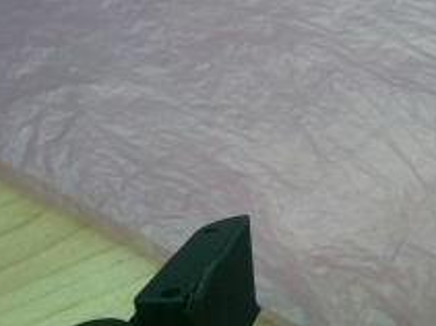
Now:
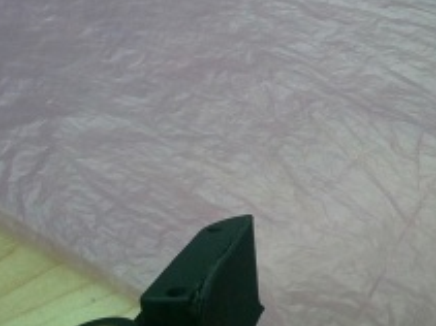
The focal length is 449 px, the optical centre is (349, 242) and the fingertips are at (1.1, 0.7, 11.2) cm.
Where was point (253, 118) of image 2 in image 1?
[273, 89]
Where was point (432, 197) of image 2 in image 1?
out of view
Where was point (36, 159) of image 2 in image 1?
[62, 125]
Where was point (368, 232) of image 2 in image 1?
[390, 198]
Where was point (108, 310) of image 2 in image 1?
[133, 272]
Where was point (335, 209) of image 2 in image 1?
[357, 176]
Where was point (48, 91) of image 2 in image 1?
[71, 60]
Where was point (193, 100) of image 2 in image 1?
[213, 70]
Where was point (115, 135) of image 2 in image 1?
[138, 103]
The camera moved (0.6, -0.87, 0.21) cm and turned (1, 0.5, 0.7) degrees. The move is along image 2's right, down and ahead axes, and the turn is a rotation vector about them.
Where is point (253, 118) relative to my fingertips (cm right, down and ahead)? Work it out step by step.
Same point in image 1: (273, 89)
Lens distortion: small
Without the rotation = (273, 89) rotated by (-1, -0.5, -0.7) degrees = (268, 98)
Shift in y = 98 - 118 = -20 px
Pixels from centre = 98 - 242 = -144 px
Depth = (focal length * move down - pixels from centre * move ahead) / shift = (449 * (-0.87) - (-144) * 0.21) / (-20) = (-390.63 - (-30.24)) / (-20) = -360.39 / (-20) = 18.0 cm
Right of the camera = (x - centre x) * depth / focal length = (253 - 349) * 18.0 / 449 = -3.8 cm
Down from the camera = (y - centre y) * depth / focal length = (118 - 242) * 18.0 / 449 = -5.0 cm
From the fingertips = (right, down, depth) - fingertips = (-3.8, -5.0, 18.0) - (1.1, 0.7, 11.2) = (-4.9, -5.7, 6.8) cm
Between the fingers? no
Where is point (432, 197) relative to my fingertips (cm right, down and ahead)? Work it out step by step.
Same point in image 1: out of view, so can't triangulate
Depth ≈ 15.4 cm
Right of the camera = (x - centre x) * depth / focal length = (432 - 349) * 15.4 / 449 = 2.8 cm
Down from the camera = (y - centre y) * depth / focal length = (197 - 242) * 15.4 / 449 = -1.5 cm
From the fingertips = (right, down, depth) - fingertips = (2.8, -1.5, 15.4) - (1.1, 0.7, 11.2) = (1.7, -2.2, 4.2) cm
Between the fingers? no
